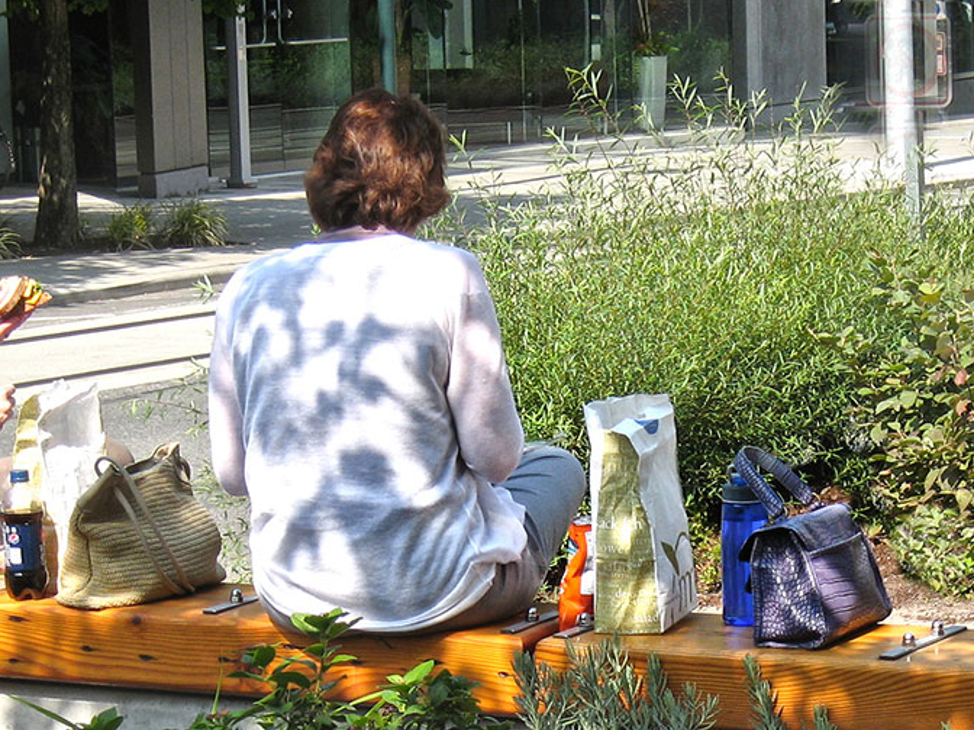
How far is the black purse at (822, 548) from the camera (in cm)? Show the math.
Endpoints: (766, 451), (802, 650)
True size ~ 35.5 cm
Size in the image = sqrt((802 - 766)**2 + (650 - 451)**2) = 202 px
Focal length ~ 2030 px
Depth = focal length * true size / size in the image = 2030 * 35.5 / 202 = 356.8 cm
